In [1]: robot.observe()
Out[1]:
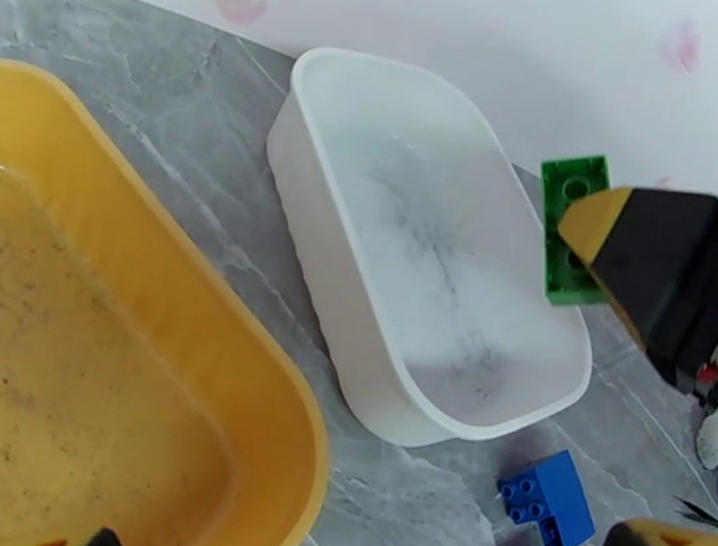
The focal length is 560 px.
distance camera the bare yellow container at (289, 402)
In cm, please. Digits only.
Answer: 20.9
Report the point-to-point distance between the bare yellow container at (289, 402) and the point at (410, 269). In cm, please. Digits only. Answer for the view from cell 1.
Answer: 17.4
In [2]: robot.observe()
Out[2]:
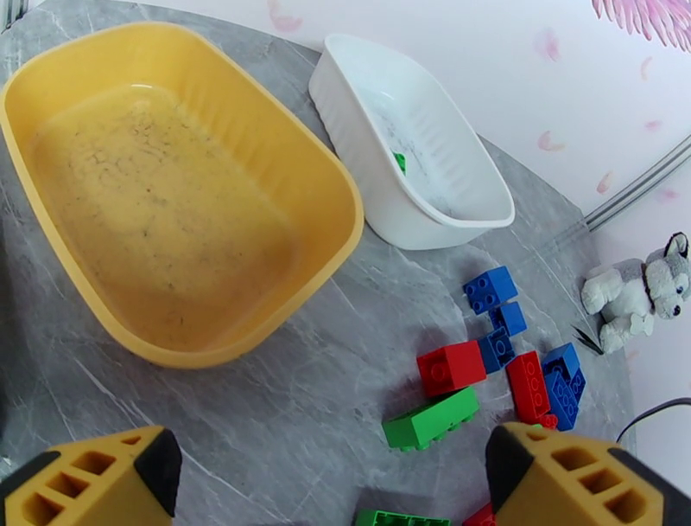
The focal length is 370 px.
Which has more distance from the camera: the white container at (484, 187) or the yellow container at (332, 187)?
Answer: white container
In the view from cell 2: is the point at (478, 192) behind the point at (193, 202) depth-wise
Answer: yes
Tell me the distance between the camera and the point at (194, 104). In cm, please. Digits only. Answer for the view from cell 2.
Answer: 24.8
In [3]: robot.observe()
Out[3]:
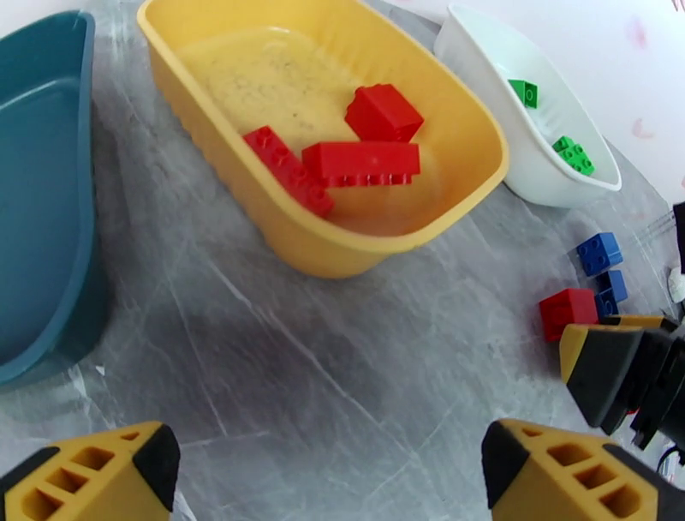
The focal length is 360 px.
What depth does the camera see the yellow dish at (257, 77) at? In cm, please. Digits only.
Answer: 23.4
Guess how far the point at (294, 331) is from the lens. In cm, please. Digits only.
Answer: 17.9
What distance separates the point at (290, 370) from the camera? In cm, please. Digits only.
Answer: 17.0
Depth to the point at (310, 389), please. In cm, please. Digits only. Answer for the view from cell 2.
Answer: 21.4
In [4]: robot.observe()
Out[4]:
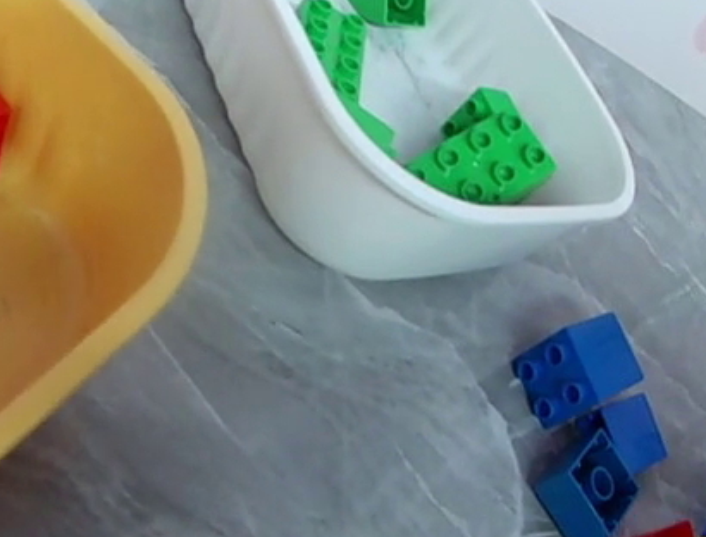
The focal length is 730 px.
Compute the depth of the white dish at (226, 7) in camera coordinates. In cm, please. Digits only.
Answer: 24.8
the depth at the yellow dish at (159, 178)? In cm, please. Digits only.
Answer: 17.1
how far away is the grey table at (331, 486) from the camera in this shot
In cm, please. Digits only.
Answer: 21.6
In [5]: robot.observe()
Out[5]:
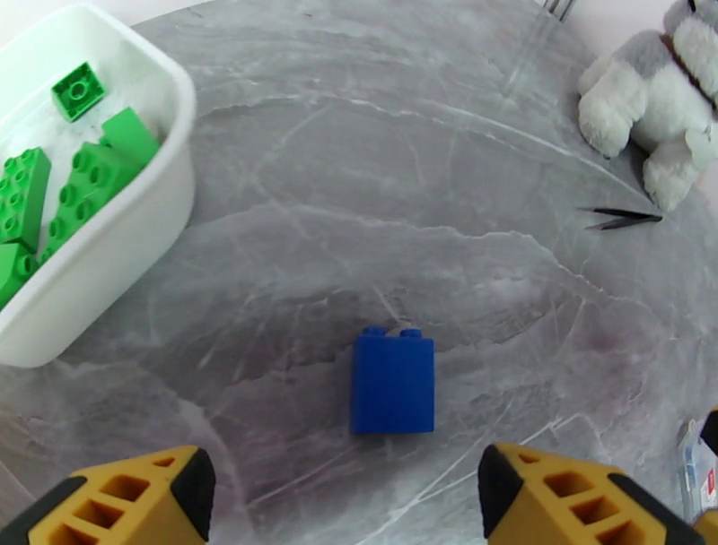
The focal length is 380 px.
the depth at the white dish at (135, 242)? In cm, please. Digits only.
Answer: 12.7
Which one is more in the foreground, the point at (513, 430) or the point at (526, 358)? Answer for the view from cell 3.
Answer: point at (513, 430)
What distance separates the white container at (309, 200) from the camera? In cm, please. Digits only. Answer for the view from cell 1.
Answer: 29.3
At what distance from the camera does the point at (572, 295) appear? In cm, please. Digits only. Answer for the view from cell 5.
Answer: 18.7
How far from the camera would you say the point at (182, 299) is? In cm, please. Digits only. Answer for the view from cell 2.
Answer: 19.6
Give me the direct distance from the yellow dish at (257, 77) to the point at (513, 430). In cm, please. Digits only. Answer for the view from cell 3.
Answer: 26.1
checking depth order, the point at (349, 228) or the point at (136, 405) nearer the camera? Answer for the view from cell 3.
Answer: point at (136, 405)
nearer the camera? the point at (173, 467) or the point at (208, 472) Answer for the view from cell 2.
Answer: point at (173, 467)
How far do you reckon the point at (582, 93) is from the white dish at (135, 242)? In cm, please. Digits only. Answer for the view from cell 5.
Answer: 36.3
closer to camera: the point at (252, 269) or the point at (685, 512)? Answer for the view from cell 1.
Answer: point at (252, 269)
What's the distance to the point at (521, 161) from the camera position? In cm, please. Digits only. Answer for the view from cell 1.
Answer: 51.4
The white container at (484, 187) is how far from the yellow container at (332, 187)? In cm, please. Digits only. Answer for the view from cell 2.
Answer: 20.5
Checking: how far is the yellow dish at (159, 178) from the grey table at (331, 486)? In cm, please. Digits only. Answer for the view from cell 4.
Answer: 10.7
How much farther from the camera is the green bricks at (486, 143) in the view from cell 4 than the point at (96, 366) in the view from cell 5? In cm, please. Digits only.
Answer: 14.1
